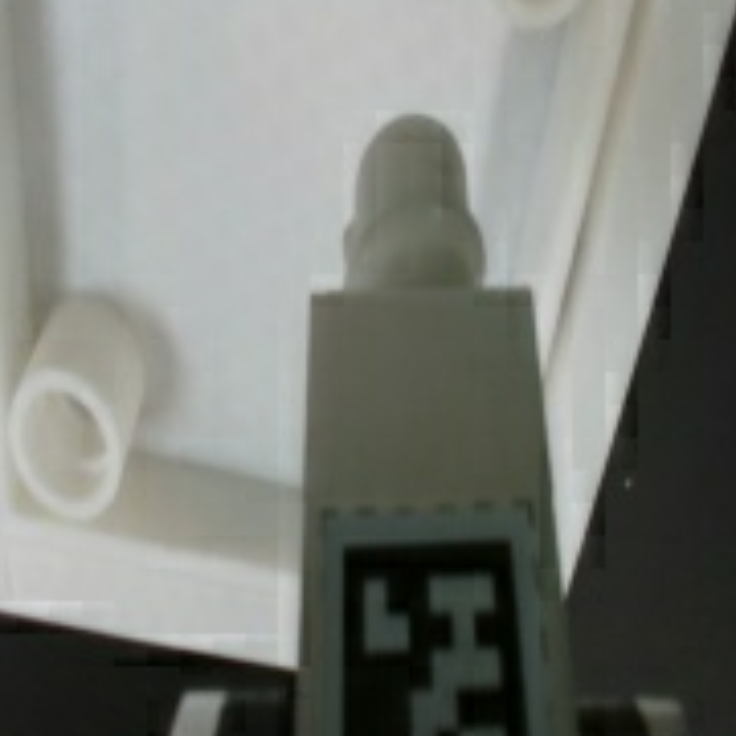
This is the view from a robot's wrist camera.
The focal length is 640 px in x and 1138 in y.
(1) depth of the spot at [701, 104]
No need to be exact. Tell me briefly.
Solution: Roughly 165mm.
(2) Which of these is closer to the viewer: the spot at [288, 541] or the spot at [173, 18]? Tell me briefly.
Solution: The spot at [173, 18] is the nearer one.
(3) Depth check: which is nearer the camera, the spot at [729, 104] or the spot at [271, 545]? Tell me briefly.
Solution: The spot at [729, 104], by the look of it.
